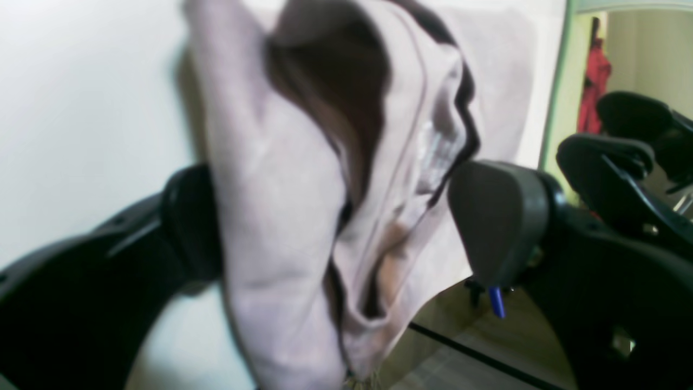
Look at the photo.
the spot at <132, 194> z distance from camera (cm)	8.1
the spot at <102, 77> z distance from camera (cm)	7.3
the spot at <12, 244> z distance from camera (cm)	6.6
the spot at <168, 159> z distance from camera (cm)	8.4
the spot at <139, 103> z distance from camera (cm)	7.9
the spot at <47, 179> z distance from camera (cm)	6.8
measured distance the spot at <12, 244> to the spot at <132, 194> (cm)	2.6
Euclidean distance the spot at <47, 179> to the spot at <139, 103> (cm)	2.8
